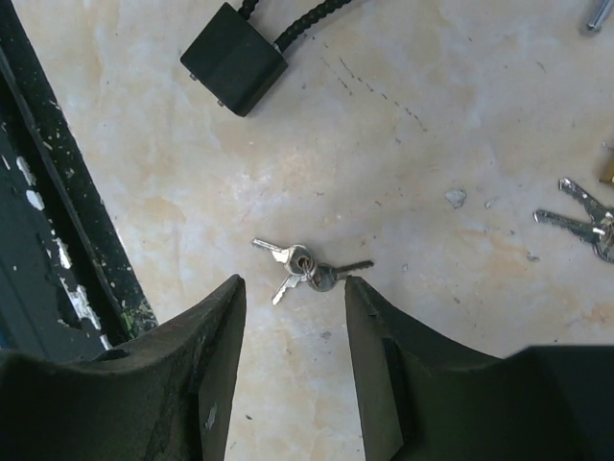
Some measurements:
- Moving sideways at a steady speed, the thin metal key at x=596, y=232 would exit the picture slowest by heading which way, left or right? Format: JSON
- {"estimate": "left"}
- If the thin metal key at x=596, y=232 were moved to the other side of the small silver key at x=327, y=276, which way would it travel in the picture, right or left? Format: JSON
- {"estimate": "left"}
